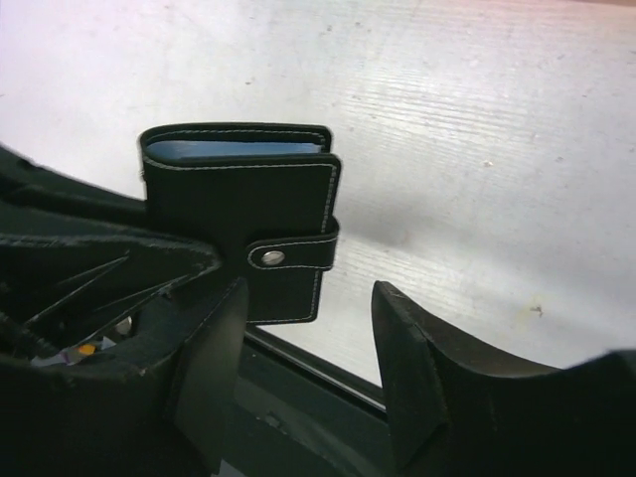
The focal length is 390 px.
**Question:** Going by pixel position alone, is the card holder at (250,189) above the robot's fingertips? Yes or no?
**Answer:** Yes.

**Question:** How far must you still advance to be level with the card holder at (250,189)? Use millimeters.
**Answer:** Approx. 28 mm.

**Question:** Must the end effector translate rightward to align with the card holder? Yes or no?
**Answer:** No.

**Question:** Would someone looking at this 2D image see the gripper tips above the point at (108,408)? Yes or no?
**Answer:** Yes.

